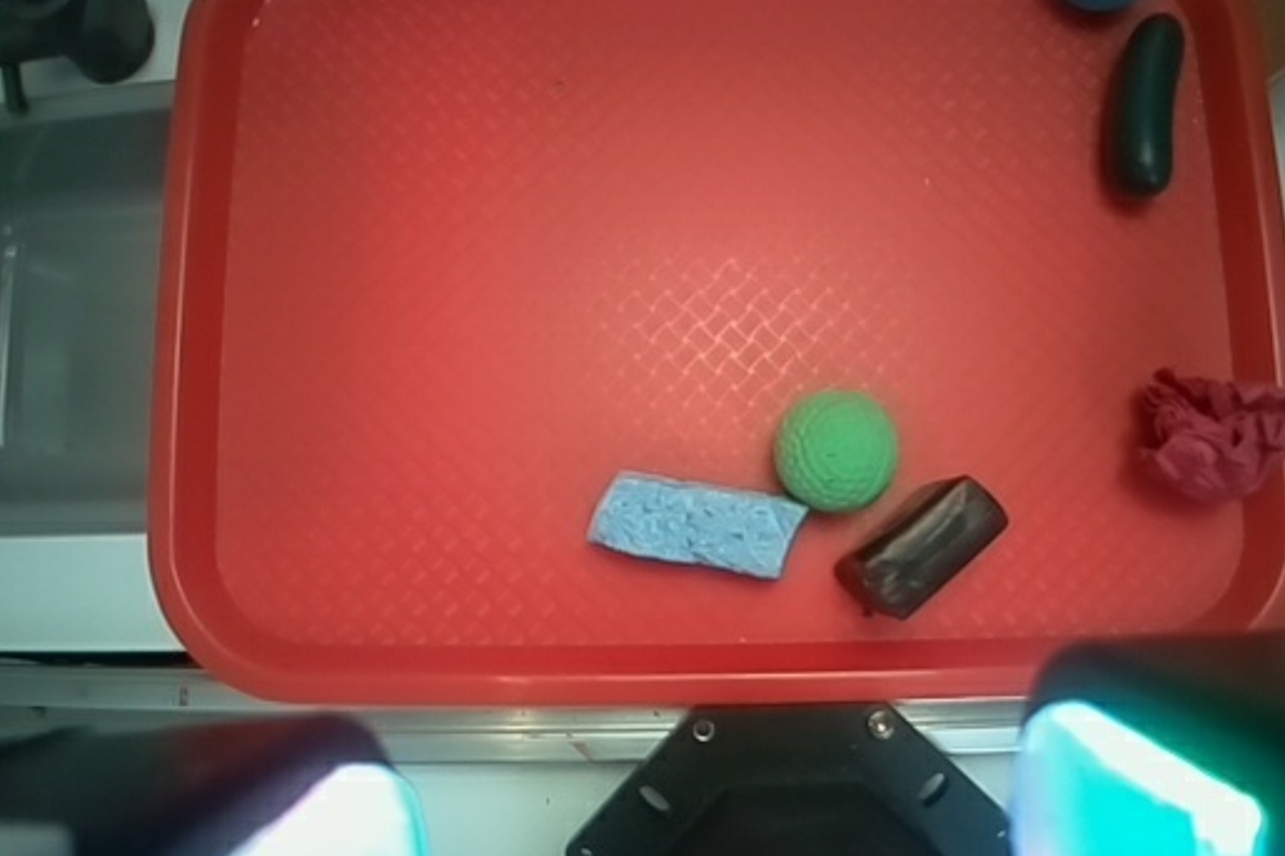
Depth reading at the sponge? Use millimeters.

275 millimetres

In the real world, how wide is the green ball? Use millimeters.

41 millimetres

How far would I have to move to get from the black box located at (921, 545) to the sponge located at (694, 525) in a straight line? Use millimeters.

75 millimetres

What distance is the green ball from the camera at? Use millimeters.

268 millimetres

